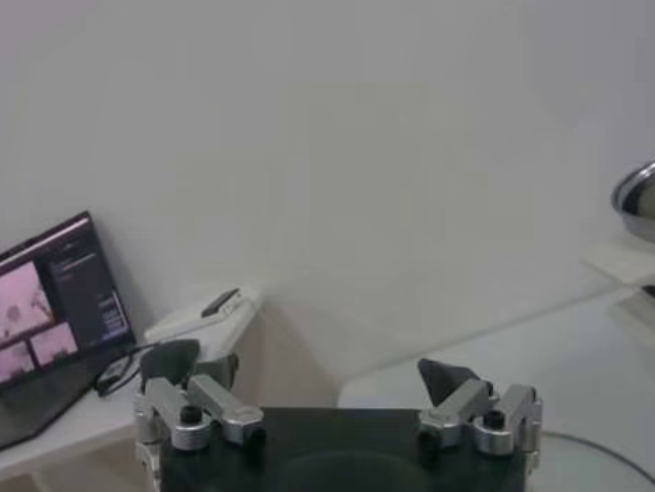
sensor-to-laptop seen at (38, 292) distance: 83 centimeters
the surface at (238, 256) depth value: 78 centimeters
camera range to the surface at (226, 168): 75 centimeters
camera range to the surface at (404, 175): 71 centimeters
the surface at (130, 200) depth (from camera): 79 centimeters
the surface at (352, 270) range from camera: 76 centimeters
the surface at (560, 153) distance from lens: 67 centimeters
